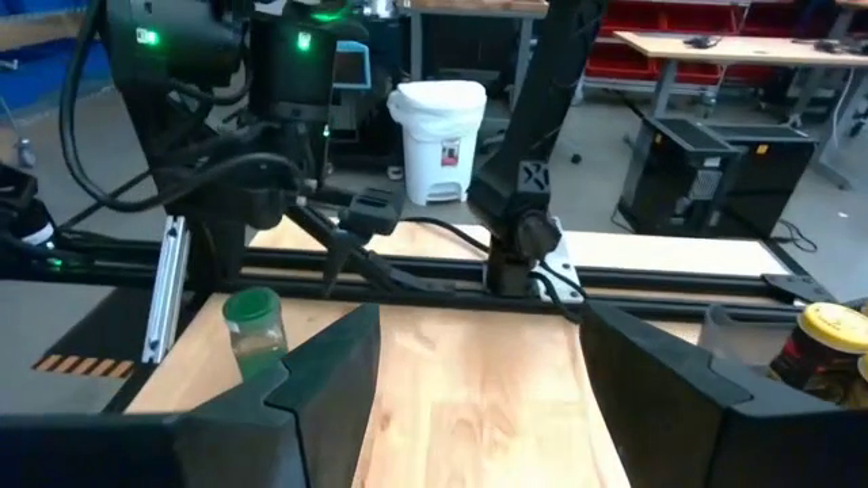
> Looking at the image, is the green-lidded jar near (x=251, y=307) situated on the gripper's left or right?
Left
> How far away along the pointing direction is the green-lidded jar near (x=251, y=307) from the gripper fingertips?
22.2 cm
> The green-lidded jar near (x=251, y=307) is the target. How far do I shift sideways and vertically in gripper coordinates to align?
16.2 cm to the left, then 11.8 cm down
